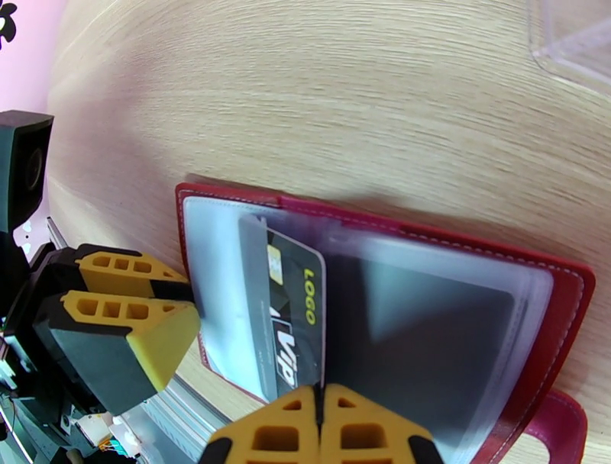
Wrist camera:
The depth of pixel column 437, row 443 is 9.2 centimeters.
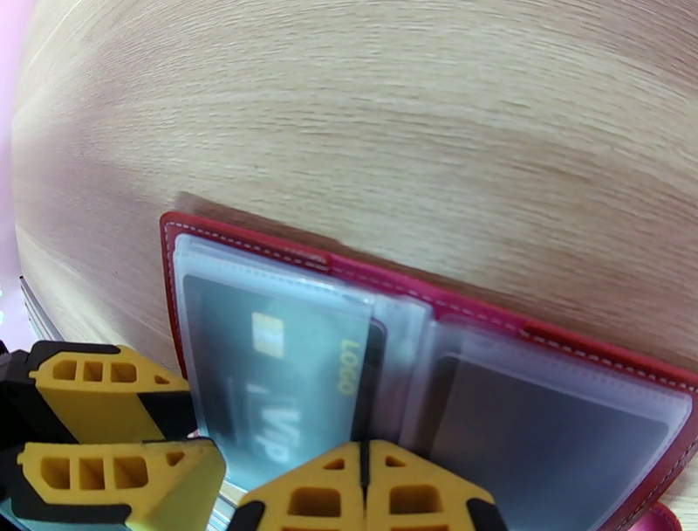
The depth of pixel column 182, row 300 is 9.4 centimeters.
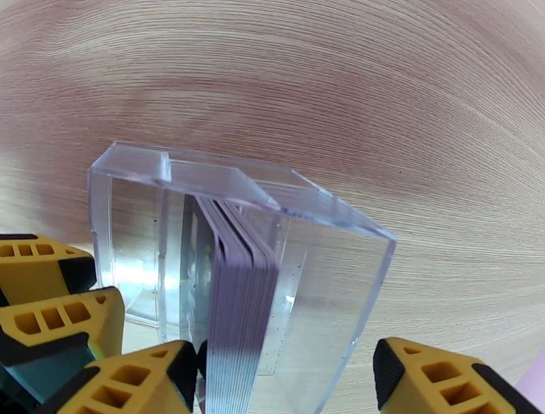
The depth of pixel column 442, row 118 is 12.6 centimeters.
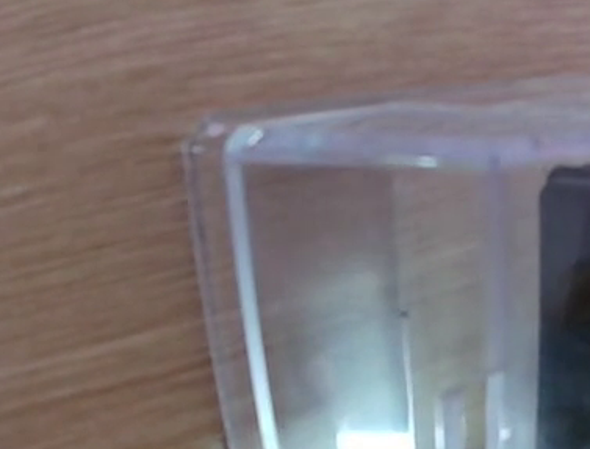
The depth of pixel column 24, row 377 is 8.9 centimeters.
